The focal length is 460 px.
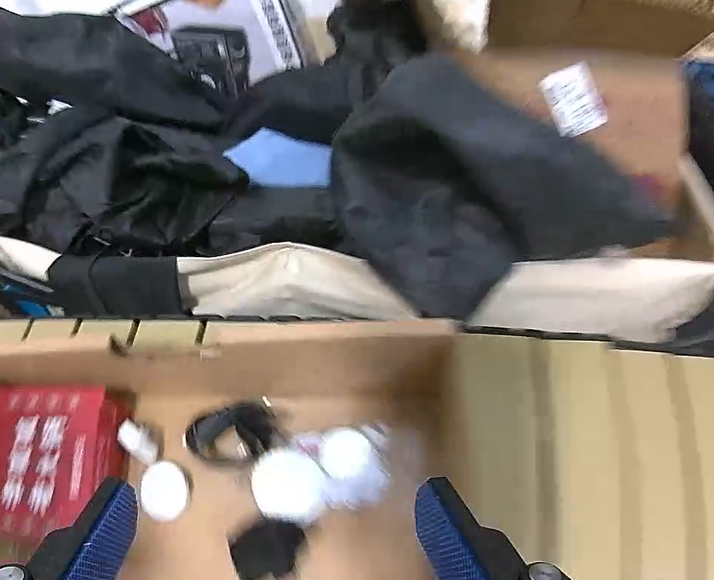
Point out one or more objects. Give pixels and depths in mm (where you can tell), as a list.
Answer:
- black cable coil (229, 434)
- red packet (38, 468): 214 mm
- small white bottle (139, 442): 236 mm
- slatted worktop (659, 453): 242 mm
- shallow cardboard box (434, 423): 257 mm

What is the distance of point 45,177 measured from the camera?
370mm

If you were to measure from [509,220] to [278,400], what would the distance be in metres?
0.17

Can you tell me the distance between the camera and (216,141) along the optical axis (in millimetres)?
497

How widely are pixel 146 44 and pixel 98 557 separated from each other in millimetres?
577

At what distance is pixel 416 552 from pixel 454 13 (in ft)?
1.26

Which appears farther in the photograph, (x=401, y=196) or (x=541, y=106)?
(x=541, y=106)

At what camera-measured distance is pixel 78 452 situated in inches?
8.64

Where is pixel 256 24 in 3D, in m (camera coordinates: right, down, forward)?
(-0.114, -0.356, 0.528)

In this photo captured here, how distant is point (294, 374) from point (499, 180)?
0.15m

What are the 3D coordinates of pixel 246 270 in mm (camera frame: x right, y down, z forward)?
(-79, -14, 327)

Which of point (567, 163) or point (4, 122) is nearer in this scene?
point (567, 163)

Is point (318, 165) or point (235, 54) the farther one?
point (235, 54)

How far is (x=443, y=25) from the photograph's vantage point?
0.34 meters

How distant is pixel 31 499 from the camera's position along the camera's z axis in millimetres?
202

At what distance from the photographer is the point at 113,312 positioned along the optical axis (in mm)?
358

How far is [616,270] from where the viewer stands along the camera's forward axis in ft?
0.98

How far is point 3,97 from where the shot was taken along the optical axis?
0.43 meters
